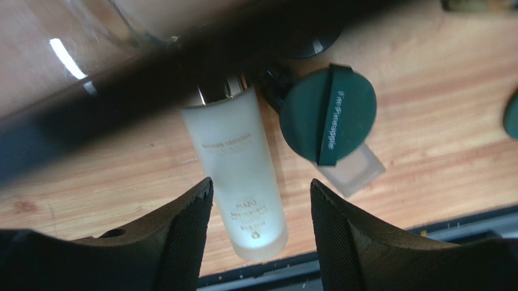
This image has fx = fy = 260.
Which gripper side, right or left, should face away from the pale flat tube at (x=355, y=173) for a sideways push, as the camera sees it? Left.
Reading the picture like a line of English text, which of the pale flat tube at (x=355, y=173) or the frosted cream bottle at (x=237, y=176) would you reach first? The frosted cream bottle.
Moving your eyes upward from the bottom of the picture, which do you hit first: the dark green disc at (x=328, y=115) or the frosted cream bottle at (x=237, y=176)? The frosted cream bottle.
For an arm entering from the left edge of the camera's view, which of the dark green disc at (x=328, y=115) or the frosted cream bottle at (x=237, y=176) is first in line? The frosted cream bottle.
